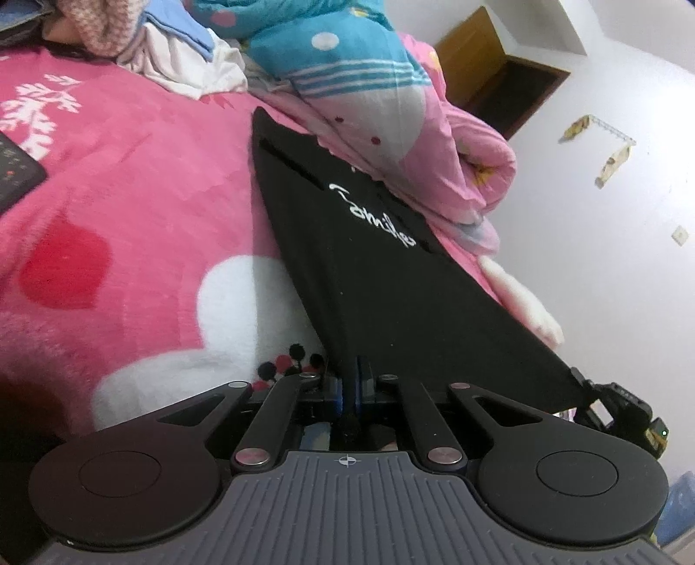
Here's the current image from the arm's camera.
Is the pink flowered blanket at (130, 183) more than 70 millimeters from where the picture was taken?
yes
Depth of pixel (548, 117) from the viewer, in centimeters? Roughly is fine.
Pixel (548, 117) sits about 174 centimeters away.
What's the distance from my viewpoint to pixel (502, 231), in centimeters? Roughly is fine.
Its depth is about 181 centimeters.
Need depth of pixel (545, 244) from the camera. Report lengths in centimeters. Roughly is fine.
156 centimeters from the camera.
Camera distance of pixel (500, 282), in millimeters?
Estimated at 781 millimeters.
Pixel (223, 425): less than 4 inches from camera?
yes
